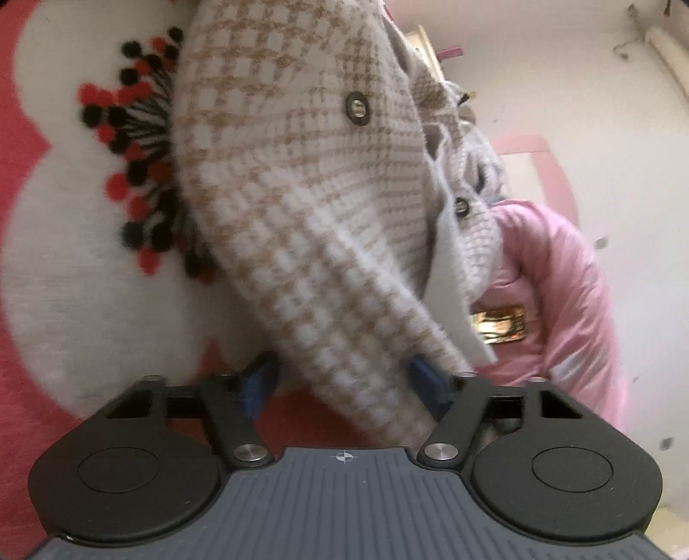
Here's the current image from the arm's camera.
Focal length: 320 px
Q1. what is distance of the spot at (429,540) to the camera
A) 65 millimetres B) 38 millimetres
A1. B) 38 millimetres

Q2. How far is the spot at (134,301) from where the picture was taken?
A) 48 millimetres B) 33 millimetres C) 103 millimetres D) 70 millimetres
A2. C) 103 millimetres

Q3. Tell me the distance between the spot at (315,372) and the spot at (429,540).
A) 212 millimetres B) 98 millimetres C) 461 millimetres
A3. B) 98 millimetres

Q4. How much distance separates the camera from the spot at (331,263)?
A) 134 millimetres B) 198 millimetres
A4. A) 134 millimetres

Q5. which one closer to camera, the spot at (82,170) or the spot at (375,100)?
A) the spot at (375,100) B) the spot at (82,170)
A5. B) the spot at (82,170)

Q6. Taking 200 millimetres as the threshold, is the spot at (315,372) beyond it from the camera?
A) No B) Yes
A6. A) No

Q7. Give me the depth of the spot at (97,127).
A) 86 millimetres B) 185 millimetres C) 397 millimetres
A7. A) 86 millimetres

